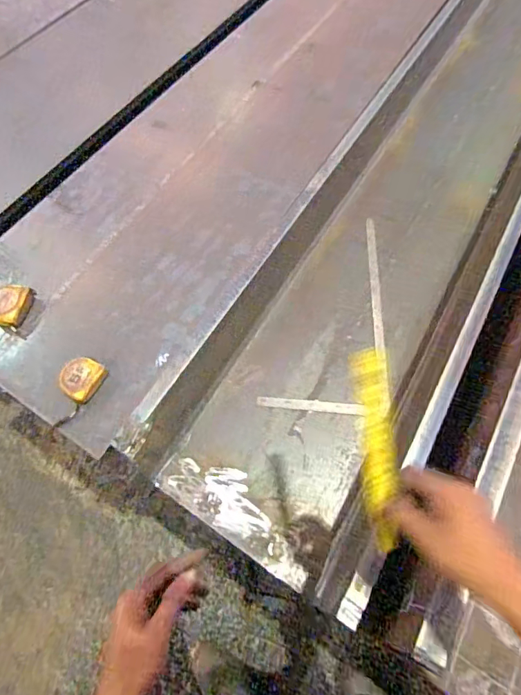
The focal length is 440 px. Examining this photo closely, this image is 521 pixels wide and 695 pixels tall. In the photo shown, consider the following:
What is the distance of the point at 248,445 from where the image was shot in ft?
2.86

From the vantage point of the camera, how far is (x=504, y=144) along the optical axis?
1169 mm

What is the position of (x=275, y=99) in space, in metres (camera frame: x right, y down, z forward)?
(0.037, -0.633, 1.069)

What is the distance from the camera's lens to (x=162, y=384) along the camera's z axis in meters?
0.69

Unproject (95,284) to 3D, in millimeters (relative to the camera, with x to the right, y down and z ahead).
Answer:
(-323, -124, 826)

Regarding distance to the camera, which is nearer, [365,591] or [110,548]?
[365,591]

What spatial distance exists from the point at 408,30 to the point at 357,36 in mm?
148

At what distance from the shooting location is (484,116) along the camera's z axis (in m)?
1.21

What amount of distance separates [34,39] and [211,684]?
187.7 centimetres

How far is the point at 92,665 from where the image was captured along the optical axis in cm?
120.8

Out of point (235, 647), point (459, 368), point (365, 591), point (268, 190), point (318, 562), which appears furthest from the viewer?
point (235, 647)

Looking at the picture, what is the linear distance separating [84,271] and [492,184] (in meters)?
1.00

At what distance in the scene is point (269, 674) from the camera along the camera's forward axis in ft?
3.89

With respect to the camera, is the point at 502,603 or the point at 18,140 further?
the point at 18,140

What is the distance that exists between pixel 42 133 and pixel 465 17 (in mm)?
1496

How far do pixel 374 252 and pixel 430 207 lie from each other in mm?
190

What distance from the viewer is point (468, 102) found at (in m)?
1.25

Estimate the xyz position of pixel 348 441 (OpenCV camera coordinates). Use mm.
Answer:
(162, 171, 873)

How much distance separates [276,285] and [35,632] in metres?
1.13

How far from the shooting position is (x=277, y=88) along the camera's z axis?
1085 millimetres

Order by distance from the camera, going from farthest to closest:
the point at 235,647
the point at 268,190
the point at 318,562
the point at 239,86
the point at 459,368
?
1. the point at 235,647
2. the point at 239,86
3. the point at 268,190
4. the point at 318,562
5. the point at 459,368

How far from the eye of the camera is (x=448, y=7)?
115.8 centimetres
